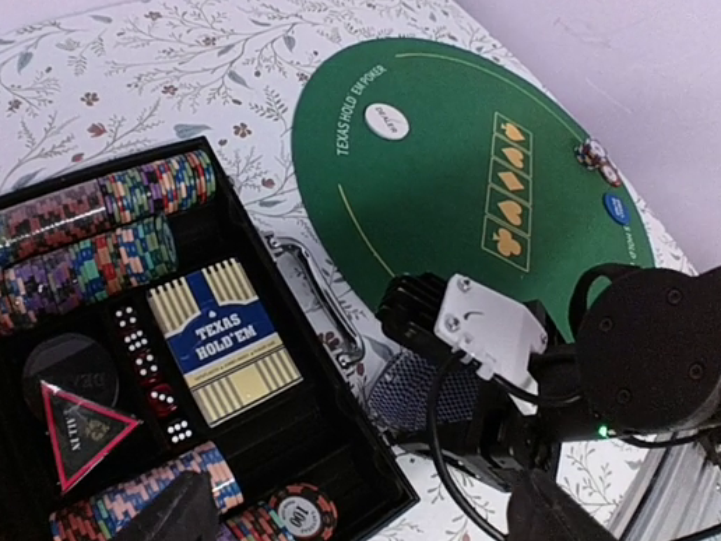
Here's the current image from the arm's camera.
Q: Which half of the photo could be discarded by mistake without losing the boxed deck, left or right?
A: right
Q: To carry something from the white button at pixel <387, 123> over to the boxed deck, which direction in the camera image does the arm travel, left or right?
A: left
Q: Would the white button at pixel <387, 123> lead if the boxed deck and the white button at pixel <387, 123> got reeled in toward the camera together?
A: no
Q: For an observer way out past the boxed deck and the white button at pixel <387, 123>, facing the camera, which would be the foreground object, the boxed deck or the white button at pixel <387, 123>?
A: the white button
Q: In pixel coordinates where y counts downward from the top row, which of the boxed deck or the white button at pixel <387, 123> has the smaller y value?
A: the white button
